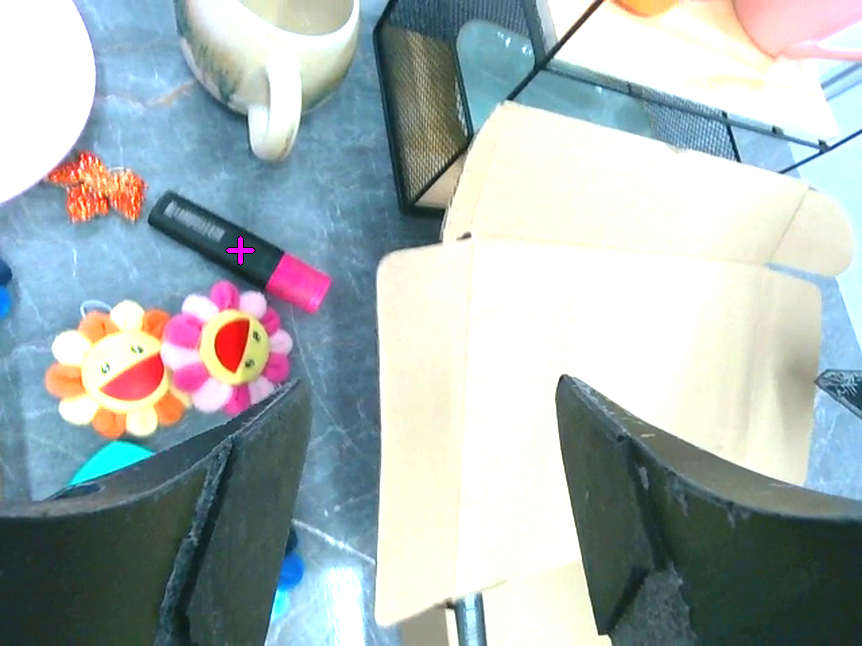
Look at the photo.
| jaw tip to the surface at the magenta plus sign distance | 8 inches |
